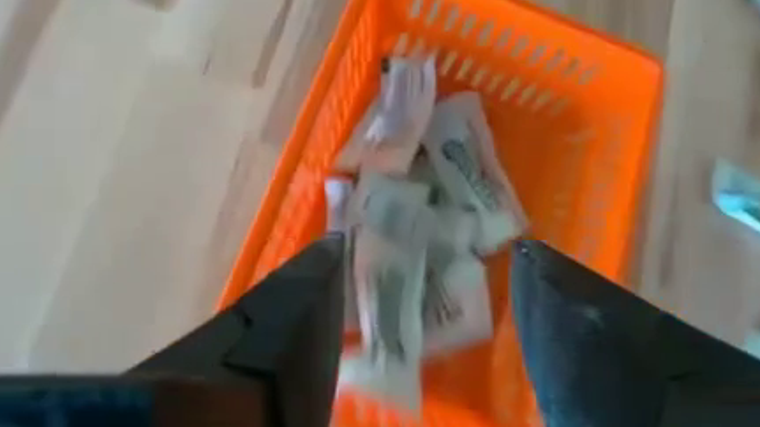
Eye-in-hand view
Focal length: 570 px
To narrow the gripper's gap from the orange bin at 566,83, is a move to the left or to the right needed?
right

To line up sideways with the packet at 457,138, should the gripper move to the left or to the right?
right

